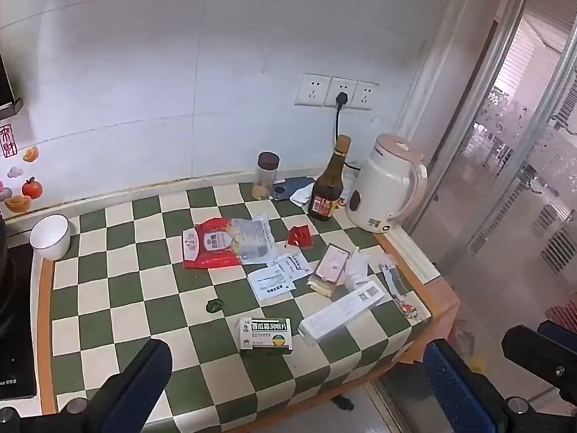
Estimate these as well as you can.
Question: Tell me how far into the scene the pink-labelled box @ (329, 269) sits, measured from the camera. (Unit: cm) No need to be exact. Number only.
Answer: 63

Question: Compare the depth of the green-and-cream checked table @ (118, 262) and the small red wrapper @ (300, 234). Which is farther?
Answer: small red wrapper

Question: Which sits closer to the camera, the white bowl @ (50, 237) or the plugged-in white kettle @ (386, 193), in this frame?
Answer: white bowl

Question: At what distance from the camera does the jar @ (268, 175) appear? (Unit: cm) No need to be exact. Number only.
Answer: 73

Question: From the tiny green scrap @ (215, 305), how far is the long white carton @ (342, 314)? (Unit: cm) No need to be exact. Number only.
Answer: 23

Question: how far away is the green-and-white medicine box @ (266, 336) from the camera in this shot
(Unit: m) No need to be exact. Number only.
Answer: 0.49

